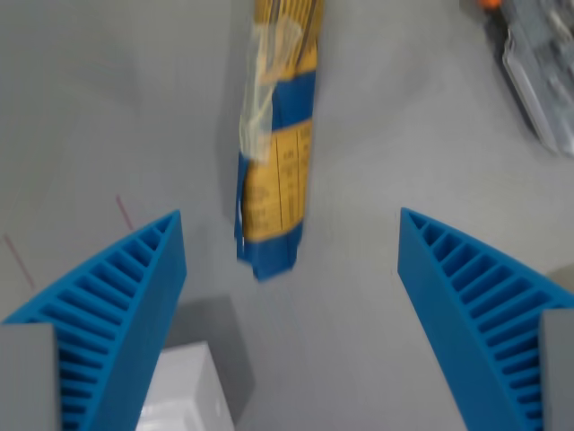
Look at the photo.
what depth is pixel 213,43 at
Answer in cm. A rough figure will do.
26 centimeters
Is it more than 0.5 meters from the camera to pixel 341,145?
no
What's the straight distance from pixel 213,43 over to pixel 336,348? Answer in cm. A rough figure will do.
18 centimeters
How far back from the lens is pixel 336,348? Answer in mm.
319 millimeters
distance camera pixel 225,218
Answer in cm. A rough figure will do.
29 centimeters
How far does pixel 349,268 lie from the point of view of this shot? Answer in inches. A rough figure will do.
12 inches
